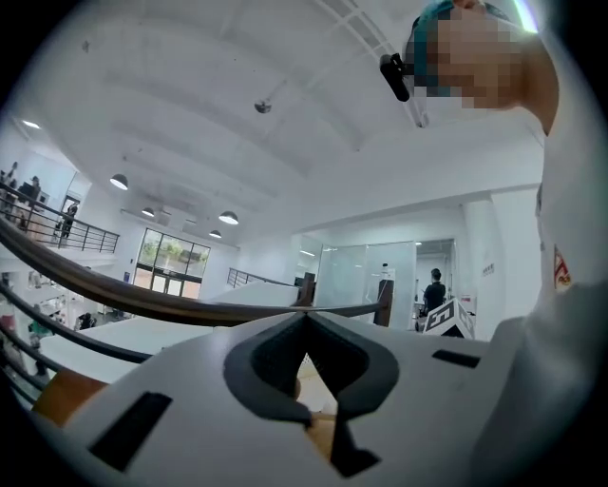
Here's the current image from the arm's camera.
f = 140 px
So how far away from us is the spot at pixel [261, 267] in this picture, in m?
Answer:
About 4.46 m.
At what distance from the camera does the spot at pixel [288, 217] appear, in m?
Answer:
It's roughly 3.53 m from the lens.
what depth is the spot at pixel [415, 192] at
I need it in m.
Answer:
That's 1.42 m.
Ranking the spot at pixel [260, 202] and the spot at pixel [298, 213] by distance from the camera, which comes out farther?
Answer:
The spot at pixel [260, 202] lies farther out.
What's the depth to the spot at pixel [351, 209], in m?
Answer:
2.13 m.
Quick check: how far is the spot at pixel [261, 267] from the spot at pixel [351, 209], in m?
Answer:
I'd say 3.39 m.
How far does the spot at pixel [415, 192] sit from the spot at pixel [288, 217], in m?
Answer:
It's about 2.73 m.
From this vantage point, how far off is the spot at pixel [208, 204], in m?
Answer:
Looks like 5.00 m.
